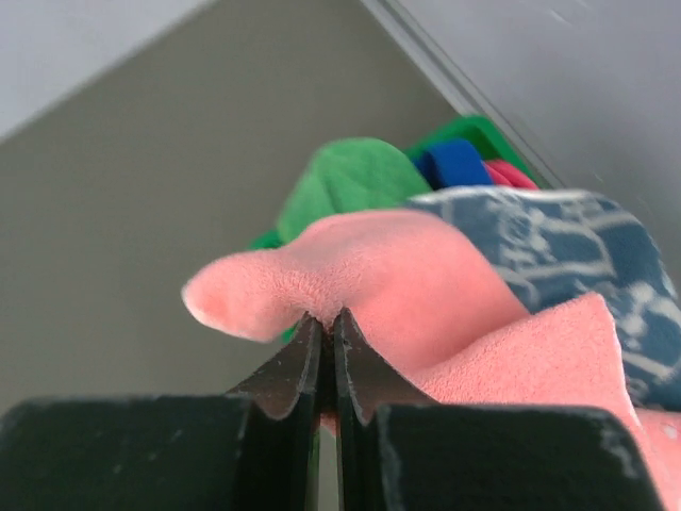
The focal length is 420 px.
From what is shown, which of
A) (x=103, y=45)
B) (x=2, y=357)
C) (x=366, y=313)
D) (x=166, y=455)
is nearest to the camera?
(x=166, y=455)

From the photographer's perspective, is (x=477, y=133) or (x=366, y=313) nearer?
(x=366, y=313)

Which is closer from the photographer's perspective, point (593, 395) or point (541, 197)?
point (593, 395)

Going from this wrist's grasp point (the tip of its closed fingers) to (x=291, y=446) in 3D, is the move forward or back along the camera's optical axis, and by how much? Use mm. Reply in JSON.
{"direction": "back", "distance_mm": 102}

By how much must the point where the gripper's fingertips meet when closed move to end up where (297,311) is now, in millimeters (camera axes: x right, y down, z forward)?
(-11, -2, -2)

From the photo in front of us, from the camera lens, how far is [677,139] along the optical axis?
290 mm

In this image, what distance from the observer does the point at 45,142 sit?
497 mm

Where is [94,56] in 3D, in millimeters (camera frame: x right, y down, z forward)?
(-301, -247, 504)

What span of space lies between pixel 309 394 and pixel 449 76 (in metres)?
0.452

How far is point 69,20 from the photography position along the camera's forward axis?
1.503 ft

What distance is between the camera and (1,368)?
1.439 ft

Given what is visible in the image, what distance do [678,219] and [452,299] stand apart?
26.7cm

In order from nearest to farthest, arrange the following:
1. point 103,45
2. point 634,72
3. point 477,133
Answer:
point 634,72 < point 477,133 < point 103,45

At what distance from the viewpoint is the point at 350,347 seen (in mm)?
102

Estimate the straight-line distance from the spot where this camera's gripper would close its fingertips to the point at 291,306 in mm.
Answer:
14

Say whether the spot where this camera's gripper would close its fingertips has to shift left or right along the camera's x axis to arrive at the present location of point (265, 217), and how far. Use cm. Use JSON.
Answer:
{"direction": "left", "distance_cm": 7.4}

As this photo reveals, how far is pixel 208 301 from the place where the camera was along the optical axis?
6.26 inches

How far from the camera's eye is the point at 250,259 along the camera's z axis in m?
0.155

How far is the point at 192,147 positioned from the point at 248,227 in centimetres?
12.1

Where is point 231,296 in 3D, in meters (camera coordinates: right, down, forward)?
(-0.041, 0.014, 0.155)

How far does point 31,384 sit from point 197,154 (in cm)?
29.8

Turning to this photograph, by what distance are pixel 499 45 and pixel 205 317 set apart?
38.8cm

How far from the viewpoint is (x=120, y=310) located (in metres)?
0.434

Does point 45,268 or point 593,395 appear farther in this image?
point 45,268

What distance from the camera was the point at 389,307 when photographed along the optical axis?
0.546 ft

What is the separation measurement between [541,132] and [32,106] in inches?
23.34

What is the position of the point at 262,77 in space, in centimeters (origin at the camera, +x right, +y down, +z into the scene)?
(-8.9, -20.7, 47.3)
